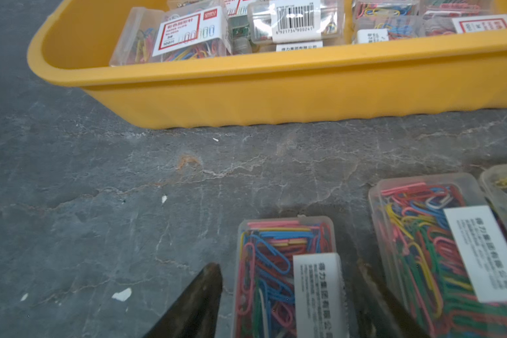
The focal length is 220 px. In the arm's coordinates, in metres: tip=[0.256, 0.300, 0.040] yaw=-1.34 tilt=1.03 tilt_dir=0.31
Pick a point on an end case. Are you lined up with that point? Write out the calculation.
End case: at (285, 278)
Going straight down, the gripper lands at: (289, 274)
Error right in the picture ≈ -0.001 m
Error up in the picture ≈ -0.001 m
Picture right, in the arm's axes = (cos(yaw), sin(yaw)) = (cos(-1.34), sin(-1.34)) = (0.229, -0.973)
Picture up, in the arm's axes = (-sin(yaw), cos(yaw)) = (0.973, 0.229)
Move = error right · picture right + error up · picture up = -0.001 · (0.229, -0.973) + (-0.001) · (0.973, 0.229) = (-0.001, 0.001) m
Goal = tip + move = (0.256, 0.300) + (-0.001, 0.001) = (0.255, 0.301) m
Distance to move = √((-0.001)² + 0.001²) = 0.001 m
Lined up (within 0.02 m)? 0.001 < 0.02, so yes
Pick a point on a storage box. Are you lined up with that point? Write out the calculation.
Storage box: at (285, 100)
Going straight down, the gripper lands at: (289, 274)
Error right in the picture ≈ -0.001 m
Error up in the picture ≈ 0.084 m
Picture right, in the arm's axes = (cos(yaw), sin(yaw)) = (cos(-1.34), sin(-1.34)) = (0.229, -0.973)
Picture up, in the arm's axes = (-sin(yaw), cos(yaw)) = (0.973, 0.229)
Move = error right · picture right + error up · picture up = -0.001 · (0.229, -0.973) + 0.084 · (0.973, 0.229) = (0.082, 0.020) m
Goal = tip + move = (0.256, 0.300) + (0.082, 0.020) = (0.338, 0.320) m
Distance to move = √(0.082² + 0.020²) = 0.084 m
Lined up (within 0.02 m)? 0.084 ≥ 0.02, so no
